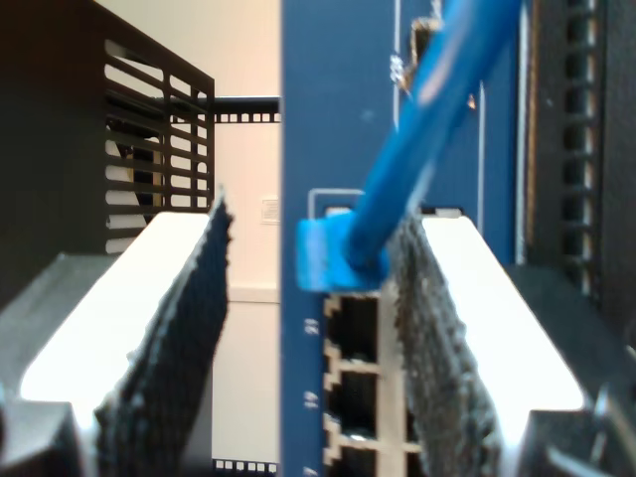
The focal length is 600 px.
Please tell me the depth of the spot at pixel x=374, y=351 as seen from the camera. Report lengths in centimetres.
11.7 cm.
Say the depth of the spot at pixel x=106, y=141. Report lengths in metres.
I'd estimate 0.356 m.
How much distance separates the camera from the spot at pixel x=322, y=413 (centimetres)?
That's 11.8 cm.
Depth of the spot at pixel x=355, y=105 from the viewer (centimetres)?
Looks like 11.4 cm.
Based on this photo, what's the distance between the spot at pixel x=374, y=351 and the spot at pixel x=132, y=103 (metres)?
My estimate is 0.320 m.
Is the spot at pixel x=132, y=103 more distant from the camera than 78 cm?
no
